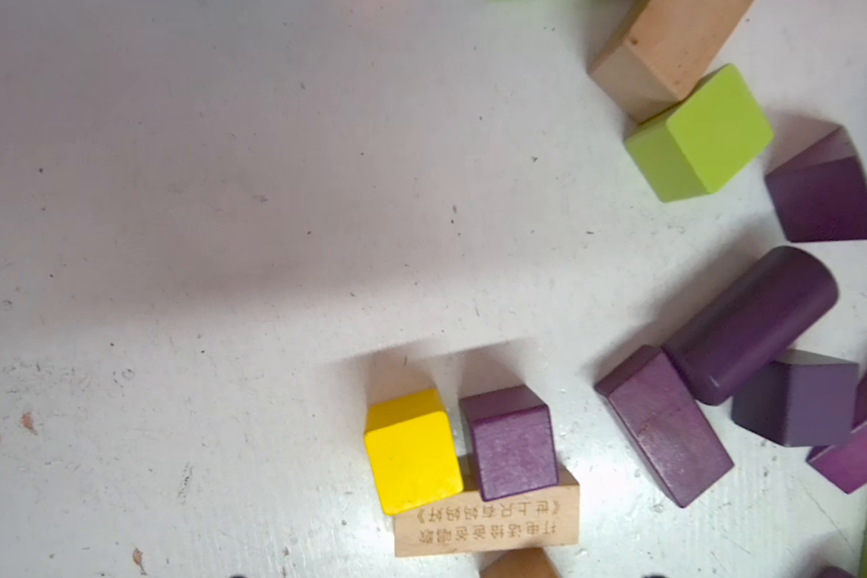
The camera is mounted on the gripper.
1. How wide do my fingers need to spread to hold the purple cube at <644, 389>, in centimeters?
2.8 cm.
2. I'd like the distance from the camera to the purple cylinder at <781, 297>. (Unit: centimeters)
17.5 cm.
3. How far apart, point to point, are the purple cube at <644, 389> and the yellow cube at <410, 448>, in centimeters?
9.4 cm.
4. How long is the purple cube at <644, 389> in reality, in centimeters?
6.1 cm.
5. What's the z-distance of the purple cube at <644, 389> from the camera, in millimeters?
186 mm.
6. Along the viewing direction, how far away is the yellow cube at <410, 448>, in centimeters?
16.3 cm.
